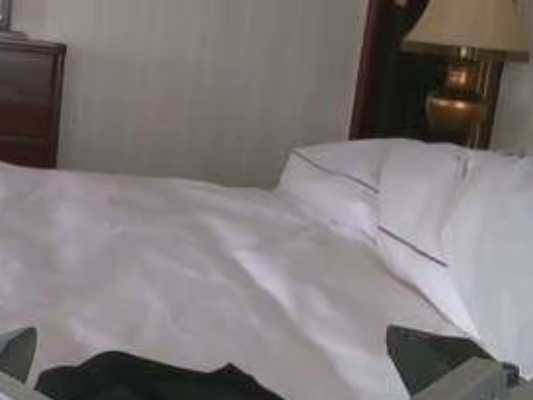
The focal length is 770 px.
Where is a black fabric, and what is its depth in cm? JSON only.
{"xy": [110, 381], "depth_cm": 66.4}
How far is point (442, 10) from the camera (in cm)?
265.5
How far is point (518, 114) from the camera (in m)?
2.748
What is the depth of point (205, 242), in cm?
127.3
